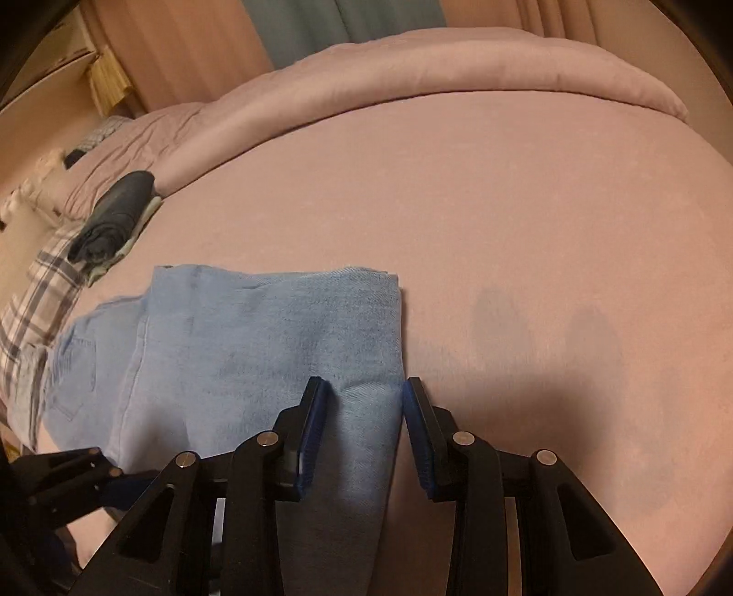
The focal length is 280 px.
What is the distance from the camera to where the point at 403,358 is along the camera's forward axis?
0.123m

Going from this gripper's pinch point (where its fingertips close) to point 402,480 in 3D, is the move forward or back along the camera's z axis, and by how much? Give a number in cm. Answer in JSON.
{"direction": "back", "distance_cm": 3.2}

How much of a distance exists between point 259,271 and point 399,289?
0.365ft

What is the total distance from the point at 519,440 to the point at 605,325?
69 mm

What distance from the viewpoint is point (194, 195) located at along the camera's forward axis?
394 millimetres

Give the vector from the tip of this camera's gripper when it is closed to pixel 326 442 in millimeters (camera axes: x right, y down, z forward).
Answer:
(-17, 17, -23)

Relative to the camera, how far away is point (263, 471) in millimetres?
62

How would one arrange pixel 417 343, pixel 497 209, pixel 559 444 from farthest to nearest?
pixel 497 209, pixel 417 343, pixel 559 444

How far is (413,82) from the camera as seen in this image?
0.317 meters

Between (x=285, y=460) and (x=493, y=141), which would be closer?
(x=285, y=460)

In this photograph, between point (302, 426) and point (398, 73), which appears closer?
point (302, 426)

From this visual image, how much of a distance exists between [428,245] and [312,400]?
0.351 ft

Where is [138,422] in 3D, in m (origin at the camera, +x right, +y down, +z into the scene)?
(-0.164, 0.080, 0.144)

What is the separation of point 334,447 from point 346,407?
0.018 meters

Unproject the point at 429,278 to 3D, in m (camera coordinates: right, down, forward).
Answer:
(0.034, -0.018, 0.143)

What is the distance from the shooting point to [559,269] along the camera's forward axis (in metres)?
0.120

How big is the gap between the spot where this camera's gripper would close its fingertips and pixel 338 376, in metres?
0.017

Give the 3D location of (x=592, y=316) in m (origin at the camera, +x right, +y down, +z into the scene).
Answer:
(0.107, 0.002, 0.101)

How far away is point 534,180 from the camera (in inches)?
6.32

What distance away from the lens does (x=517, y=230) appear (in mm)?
142

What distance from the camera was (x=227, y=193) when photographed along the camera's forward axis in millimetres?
324

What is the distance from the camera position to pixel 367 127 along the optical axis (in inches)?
11.88

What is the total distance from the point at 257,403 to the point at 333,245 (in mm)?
110

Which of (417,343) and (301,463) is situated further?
(417,343)

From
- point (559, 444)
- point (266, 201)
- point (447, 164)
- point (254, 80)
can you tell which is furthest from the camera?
point (254, 80)

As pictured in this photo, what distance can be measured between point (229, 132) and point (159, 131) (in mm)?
674

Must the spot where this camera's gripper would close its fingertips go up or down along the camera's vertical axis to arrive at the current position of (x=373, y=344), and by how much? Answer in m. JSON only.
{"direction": "up", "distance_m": 0.022}
